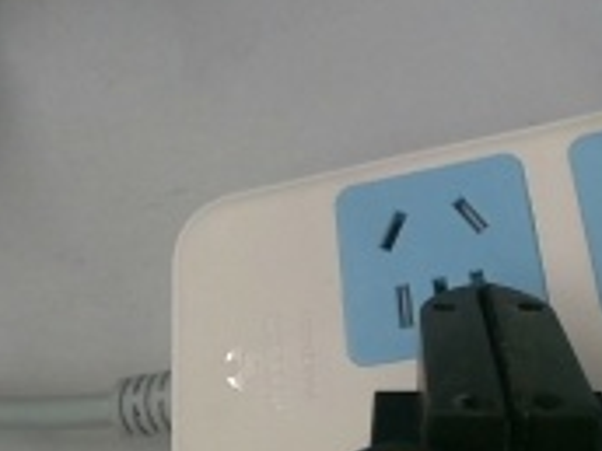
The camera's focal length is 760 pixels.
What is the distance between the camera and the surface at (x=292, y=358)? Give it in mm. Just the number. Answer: 130
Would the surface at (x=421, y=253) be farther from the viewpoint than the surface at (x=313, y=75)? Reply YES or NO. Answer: NO
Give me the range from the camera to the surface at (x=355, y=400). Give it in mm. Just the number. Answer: 123
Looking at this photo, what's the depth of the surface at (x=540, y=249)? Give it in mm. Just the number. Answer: 122
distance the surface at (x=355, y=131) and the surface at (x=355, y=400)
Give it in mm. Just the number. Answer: 78
